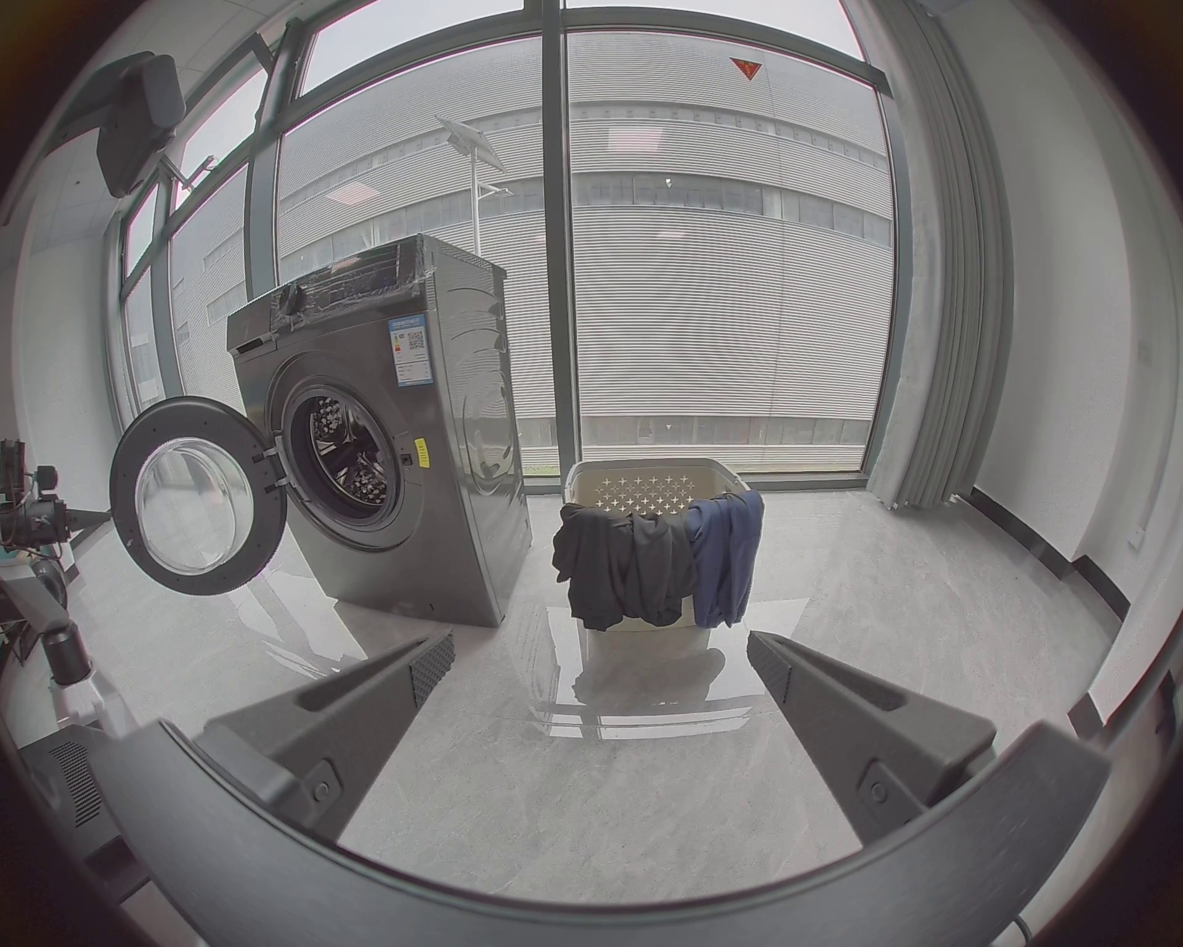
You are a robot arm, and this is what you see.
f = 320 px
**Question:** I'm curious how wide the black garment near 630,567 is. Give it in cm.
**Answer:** The estimated width of the black garment near 630,567 is 26.8 cm.

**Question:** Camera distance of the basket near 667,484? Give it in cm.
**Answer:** The estimated depth of the basket near 667,484 from the camera is 81.2 cm.

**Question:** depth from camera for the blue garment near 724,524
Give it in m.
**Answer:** From where the picture was taken, the blue garment near 724,524 is about 0.550 m away.

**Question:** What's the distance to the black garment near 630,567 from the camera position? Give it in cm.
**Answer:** From where the picture was taken, the black garment near 630,567 is about 56.2 cm away.

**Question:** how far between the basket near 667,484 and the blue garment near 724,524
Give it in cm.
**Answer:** As the crow flies, the basket near 667,484 to the blue garment near 724,524 is 27.3 cm.

